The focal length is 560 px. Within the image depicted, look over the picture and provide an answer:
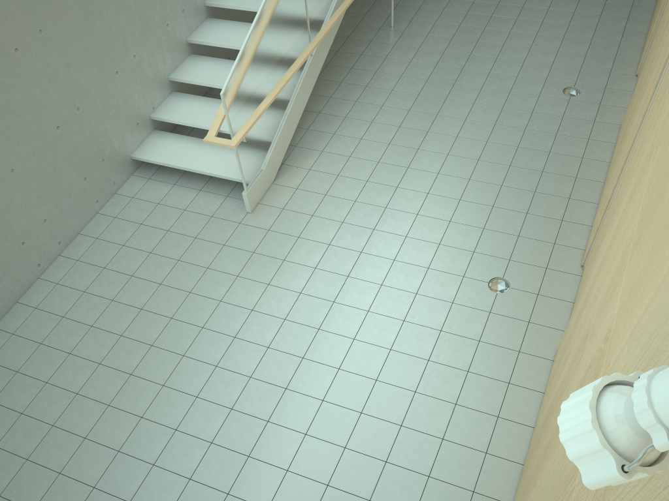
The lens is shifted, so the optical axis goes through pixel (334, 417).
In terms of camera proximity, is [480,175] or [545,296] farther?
[480,175]

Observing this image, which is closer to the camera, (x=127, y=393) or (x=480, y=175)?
(x=127, y=393)

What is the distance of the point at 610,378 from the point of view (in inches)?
23.8

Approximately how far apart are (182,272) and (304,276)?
116 cm

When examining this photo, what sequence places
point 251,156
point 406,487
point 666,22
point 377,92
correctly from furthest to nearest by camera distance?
1. point 377,92
2. point 251,156
3. point 666,22
4. point 406,487

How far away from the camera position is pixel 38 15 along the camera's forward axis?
14.9 ft

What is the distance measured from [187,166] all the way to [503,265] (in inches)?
133

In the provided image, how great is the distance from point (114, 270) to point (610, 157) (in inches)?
197

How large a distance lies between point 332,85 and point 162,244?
3.05 meters

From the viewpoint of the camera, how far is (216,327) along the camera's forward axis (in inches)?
190

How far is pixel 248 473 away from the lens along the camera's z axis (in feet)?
13.3

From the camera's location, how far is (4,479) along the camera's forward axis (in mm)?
4208

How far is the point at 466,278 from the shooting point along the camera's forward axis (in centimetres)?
487

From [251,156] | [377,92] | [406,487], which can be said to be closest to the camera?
[406,487]

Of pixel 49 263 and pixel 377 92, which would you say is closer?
pixel 49 263

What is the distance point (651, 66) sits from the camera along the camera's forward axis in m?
4.24

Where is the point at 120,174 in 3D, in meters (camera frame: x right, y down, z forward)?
(-2.27, -2.57, 5.88)

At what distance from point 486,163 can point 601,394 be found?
5795 millimetres

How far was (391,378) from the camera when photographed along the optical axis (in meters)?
4.39

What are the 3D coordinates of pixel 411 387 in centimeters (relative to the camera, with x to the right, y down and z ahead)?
(60, -22, 433)

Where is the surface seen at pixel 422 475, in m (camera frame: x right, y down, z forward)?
(0.63, 0.42, 3.95)

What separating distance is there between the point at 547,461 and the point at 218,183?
4.73 m

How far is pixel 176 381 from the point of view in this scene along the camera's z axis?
4.55 meters
